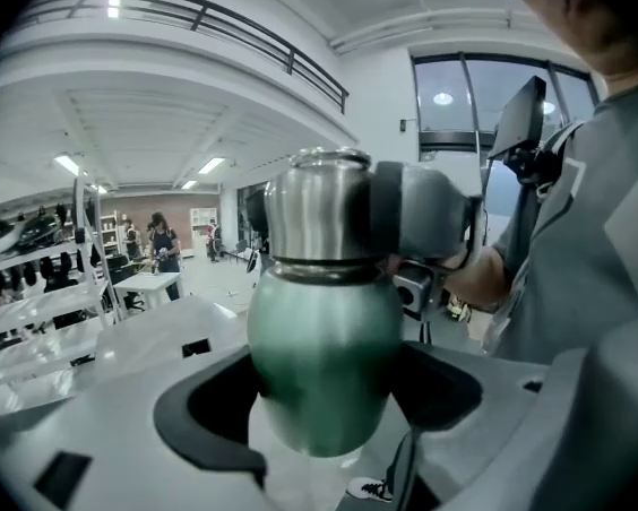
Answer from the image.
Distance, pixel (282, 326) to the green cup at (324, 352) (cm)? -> 2.9 centimeters.
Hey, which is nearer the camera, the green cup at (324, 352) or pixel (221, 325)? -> The green cup at (324, 352).
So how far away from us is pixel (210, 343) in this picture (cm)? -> 57.8 centimeters.
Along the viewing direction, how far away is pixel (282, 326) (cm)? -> 9.5 centimeters.
